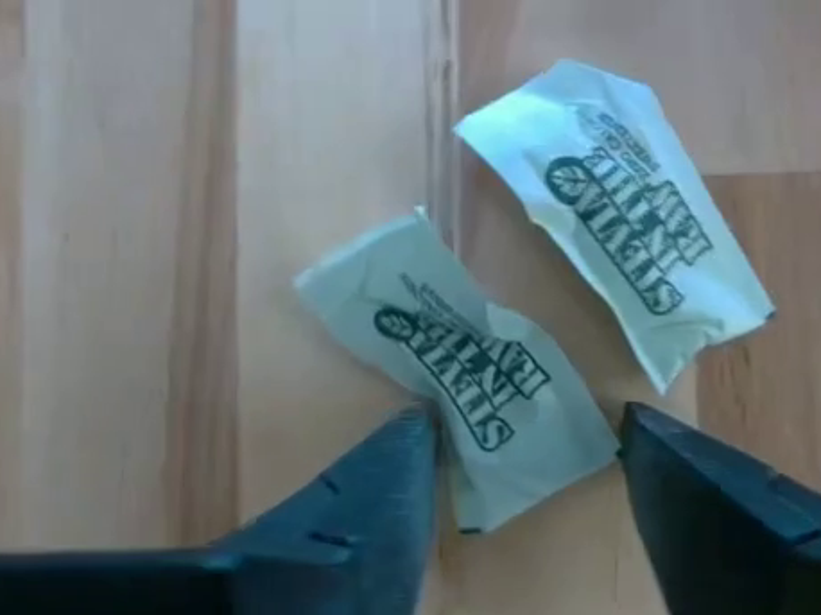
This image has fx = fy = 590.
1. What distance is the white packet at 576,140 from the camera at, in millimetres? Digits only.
102
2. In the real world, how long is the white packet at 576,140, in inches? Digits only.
2.3
